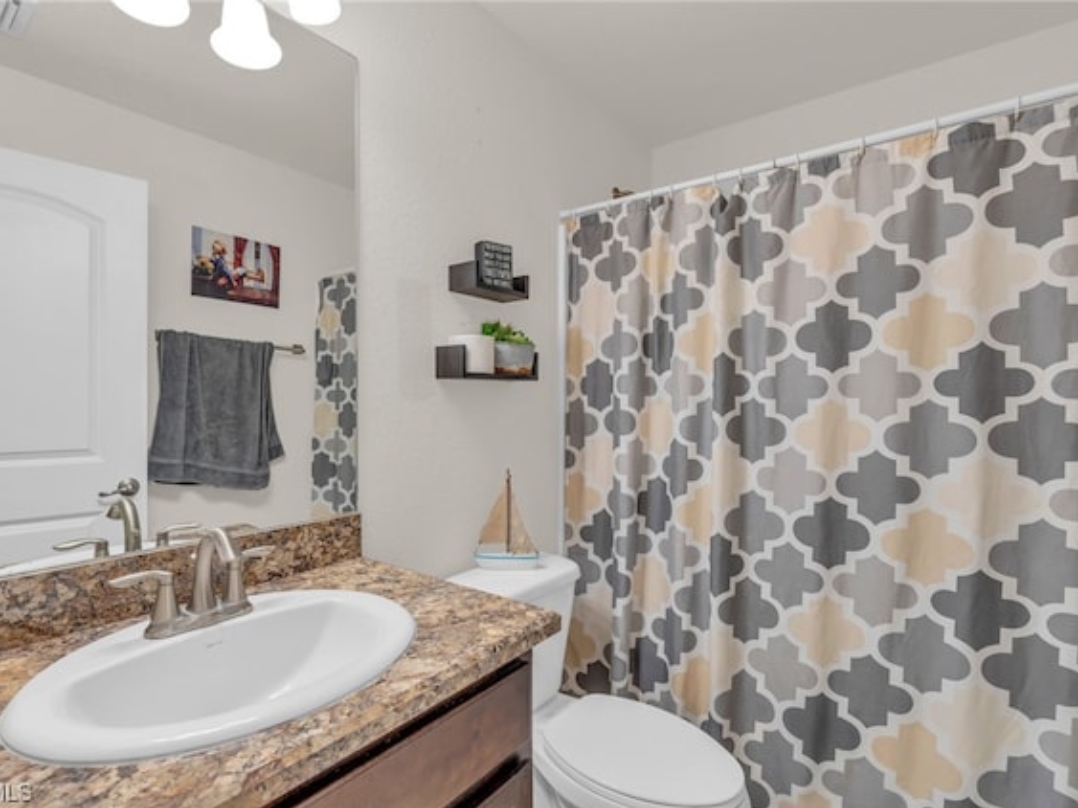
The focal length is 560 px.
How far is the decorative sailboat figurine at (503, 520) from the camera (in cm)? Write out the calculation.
Opposite edges: (506, 471), (538, 564)
Actual size: about 28.5 cm
Size in pixels = sqrt((538 - 506)^2 + (564 - 471)^2) = 98 px
Depth = focal length * actual size / size in pixels = 560 * 28.5 / 98 = 162.9 cm
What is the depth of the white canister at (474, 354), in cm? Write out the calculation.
Opposite edges: (448, 342), (494, 342)
Actual size: about 12.2 cm
Size in pixels = 494 - 448 = 46 px
Depth = focal length * actual size / size in pixels = 560 * 12.2 / 46 = 148.5 cm
